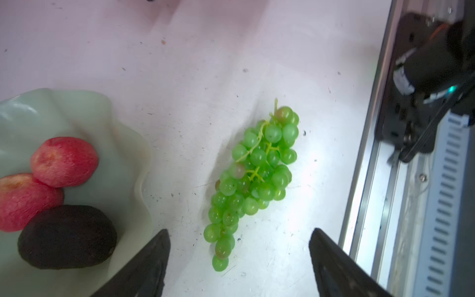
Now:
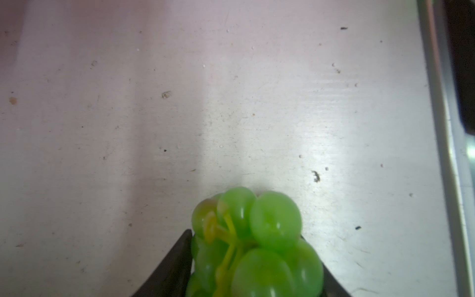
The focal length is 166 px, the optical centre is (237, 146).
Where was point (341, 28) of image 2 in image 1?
[338, 73]
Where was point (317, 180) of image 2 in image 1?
[304, 135]
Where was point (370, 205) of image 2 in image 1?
[323, 153]
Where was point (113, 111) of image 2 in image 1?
[216, 68]
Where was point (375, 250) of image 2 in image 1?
[319, 173]
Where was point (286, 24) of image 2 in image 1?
[313, 61]
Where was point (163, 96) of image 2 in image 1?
[243, 71]
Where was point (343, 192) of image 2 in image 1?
[313, 144]
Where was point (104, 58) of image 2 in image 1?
[218, 40]
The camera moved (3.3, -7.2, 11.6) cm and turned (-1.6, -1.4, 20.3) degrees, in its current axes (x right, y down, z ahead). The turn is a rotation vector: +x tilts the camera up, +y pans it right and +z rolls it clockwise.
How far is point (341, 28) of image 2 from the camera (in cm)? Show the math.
In image 1: (338, 73)
Lens distortion: small, but non-square pixels can throw off triangulation
Depth ≈ 12.0 cm
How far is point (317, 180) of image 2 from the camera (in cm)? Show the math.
In image 1: (304, 135)
Lens distortion: small
Without the rotation = (304, 135) rotated by (1.6, 1.4, -20.3) degrees = (300, 107)
Parallax in y = 107 − 180 = -73 px
Pixels from centre = 107 − 146 = -39 px
Depth = (focal length × move down − pixels from centre × move ahead) / parallax = (166 × (-7.2) − (-39) × 11.6) / (-73) = (-1195.2 − (-452.4)) / (-73) = -742.8 / (-73) = 10.2 cm
